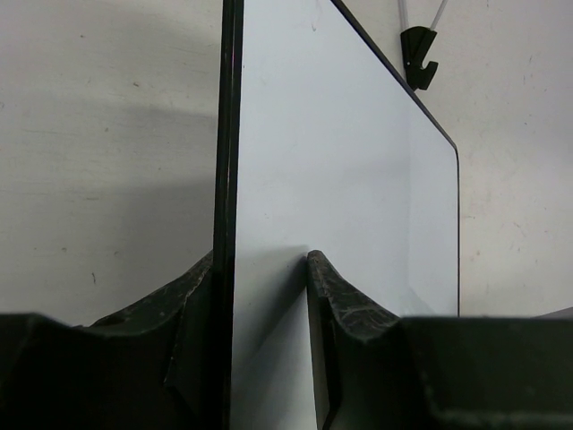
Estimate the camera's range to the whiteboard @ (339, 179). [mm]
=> roughly 175 millimetres
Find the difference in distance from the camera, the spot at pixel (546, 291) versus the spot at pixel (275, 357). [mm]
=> roughly 423 millimetres
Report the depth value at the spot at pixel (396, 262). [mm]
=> roughly 243 millimetres
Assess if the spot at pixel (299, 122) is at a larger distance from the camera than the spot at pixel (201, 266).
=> yes
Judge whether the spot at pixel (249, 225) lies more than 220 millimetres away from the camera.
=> no
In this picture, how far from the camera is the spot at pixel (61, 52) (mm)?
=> roughly 248 millimetres
